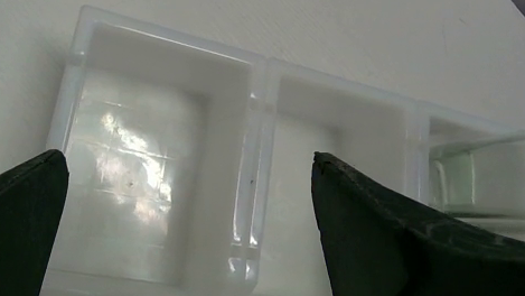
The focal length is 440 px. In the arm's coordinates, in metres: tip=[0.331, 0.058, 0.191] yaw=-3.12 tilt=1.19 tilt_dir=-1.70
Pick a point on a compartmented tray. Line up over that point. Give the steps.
Compartmented tray: at (187, 136)
Going straight down, the gripper lands at: (107, 199)
Gap right in the picture ≈ 0.056 m
Gap up in the picture ≈ 0.050 m
Picture right, in the arm's axes = (cos(yaw), sin(yaw)) = (cos(-3.12), sin(-3.12)) = (-1.000, -0.022)
Picture up, in the arm's axes = (-sin(yaw), cos(yaw)) = (0.022, -1.000)
Move = gap right × picture right + gap up × picture up = 0.056 × (-1.000, -0.022) + 0.050 × (0.022, -1.000) = (-0.055, -0.051) m
New position = tip + move = (0.331, 0.058) + (-0.055, -0.051) = (0.276, 0.007) m
Distance to move = √((-0.055)² + (-0.051)²) = 0.075 m
Lined up already (within 0.02 m)? 0.075 ≥ 0.02, so no
